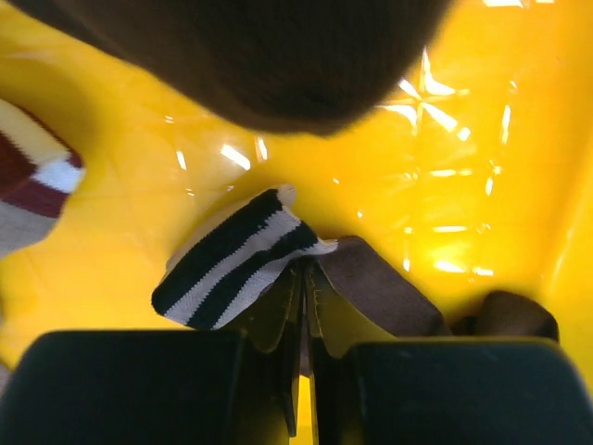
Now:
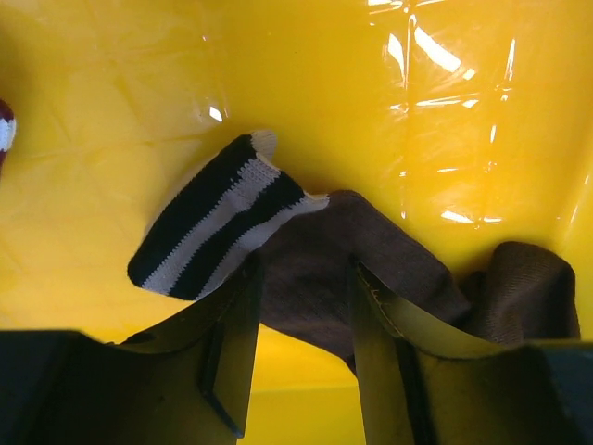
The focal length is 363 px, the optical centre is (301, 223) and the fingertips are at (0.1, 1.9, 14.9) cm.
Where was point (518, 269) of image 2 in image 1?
[506, 316]
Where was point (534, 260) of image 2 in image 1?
[520, 309]
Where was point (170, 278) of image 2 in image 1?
[190, 308]
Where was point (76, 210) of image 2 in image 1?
[112, 244]
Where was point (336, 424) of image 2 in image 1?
out of view
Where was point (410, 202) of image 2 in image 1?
[413, 254]
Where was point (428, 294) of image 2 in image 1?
[421, 335]
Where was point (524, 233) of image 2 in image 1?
[513, 284]
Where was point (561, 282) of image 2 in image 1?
[545, 330]
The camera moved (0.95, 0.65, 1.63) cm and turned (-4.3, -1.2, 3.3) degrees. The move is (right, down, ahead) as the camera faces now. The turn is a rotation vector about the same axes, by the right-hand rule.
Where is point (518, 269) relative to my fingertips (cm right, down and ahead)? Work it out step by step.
In image 1: (506, 316)
Lens distortion: small
Corrected for the turn = (506, 316) rotated by (4.3, 1.2, -3.3) degrees = (517, 276)
Parallax in y = 276 - 269 = 7 px, too small to triangulate
Depth ≈ 13.5 cm
Right of the camera = (x - centre x) * depth / focal length = (518 - 301) * 13.5 / 363 = 8.1 cm
Down from the camera = (y - centre y) * depth / focal length = (269 - 223) * 13.5 / 363 = 1.7 cm
Offset = (right, down, depth) - fingertips = (8.1, 1.7, 13.5) - (0.1, 1.9, 14.9) = (8.0, -0.2, -1.4) cm
Between the fingers? no
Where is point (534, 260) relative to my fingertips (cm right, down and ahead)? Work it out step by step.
In image 1: (520, 309)
Lens distortion: small
Corrected for the turn = (520, 309) rotated by (4.3, 1.2, -3.3) degrees = (531, 269)
Parallax in y = 269 - 260 = 9 px, too small to triangulate
Depth ≈ 13.5 cm
Right of the camera = (x - centre x) * depth / focal length = (534 - 301) * 13.5 / 363 = 8.7 cm
Down from the camera = (y - centre y) * depth / focal length = (260 - 223) * 13.5 / 363 = 1.4 cm
Offset = (right, down, depth) - fingertips = (8.7, 1.4, 13.5) - (0.1, 1.9, 14.9) = (8.6, -0.5, -1.4) cm
Between the fingers? no
